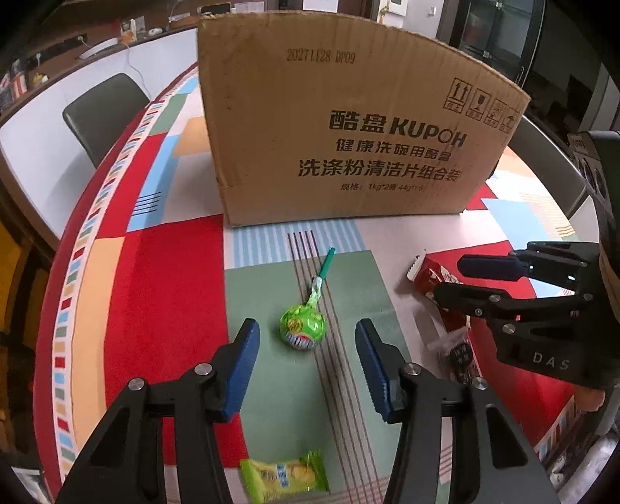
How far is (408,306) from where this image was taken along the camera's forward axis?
0.524 ft

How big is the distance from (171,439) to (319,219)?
0.644ft

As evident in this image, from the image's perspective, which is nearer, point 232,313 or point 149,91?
point 232,313

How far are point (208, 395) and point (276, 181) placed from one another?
12.7 centimetres

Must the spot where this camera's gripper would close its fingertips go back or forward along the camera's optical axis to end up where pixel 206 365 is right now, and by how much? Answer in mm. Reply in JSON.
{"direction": "back", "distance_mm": 54}

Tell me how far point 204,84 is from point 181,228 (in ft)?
0.418

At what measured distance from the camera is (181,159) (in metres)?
0.237

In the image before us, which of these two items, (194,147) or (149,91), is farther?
(149,91)

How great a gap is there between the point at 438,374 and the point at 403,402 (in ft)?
0.302

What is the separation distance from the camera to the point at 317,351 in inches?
5.50

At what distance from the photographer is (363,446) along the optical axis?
108 millimetres

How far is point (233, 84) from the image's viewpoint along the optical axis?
0.086 metres

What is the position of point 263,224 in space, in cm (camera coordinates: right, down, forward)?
(-3.5, -3.2, 18.8)

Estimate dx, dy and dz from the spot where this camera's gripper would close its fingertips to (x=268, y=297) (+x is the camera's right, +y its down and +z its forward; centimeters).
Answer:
(-2.6, -1.2, 2.5)

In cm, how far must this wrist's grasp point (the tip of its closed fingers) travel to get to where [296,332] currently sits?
0.9

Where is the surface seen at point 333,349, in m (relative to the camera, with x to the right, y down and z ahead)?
(0.016, 0.053, 0.141)

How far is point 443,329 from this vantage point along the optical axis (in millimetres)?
151

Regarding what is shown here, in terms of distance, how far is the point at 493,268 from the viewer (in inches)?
5.29

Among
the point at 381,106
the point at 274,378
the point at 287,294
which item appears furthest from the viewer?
the point at 287,294

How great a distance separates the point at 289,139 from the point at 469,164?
14.7 cm

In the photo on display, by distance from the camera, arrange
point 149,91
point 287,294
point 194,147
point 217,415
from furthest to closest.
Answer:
point 149,91 → point 194,147 → point 287,294 → point 217,415

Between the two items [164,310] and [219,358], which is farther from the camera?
[164,310]

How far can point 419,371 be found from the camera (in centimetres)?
7.3

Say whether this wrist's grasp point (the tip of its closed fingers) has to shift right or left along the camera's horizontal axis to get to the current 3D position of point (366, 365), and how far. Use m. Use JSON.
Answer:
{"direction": "right", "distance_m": 0.026}

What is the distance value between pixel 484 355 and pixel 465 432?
12.7 cm

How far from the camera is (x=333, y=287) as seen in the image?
164 mm

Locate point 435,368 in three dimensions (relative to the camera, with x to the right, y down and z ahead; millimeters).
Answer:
(88, 72, 135)
